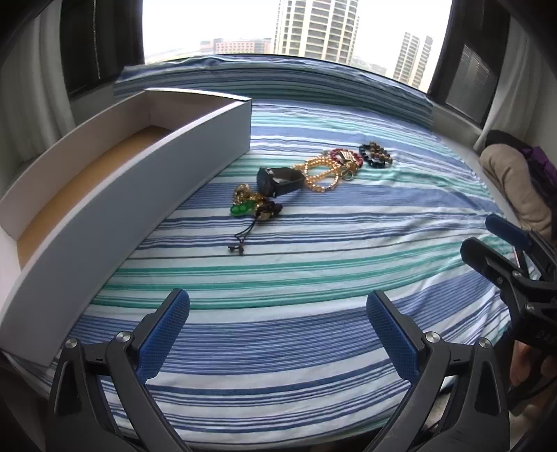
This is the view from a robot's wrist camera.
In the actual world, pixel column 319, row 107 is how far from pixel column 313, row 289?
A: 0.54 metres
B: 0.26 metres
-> A
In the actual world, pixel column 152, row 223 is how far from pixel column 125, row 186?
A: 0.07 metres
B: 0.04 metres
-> A
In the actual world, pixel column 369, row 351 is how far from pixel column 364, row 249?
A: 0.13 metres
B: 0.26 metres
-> A
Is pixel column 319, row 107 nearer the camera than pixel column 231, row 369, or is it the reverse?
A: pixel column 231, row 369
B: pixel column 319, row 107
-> A
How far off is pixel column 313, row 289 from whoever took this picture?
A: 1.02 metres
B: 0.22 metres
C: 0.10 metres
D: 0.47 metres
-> B
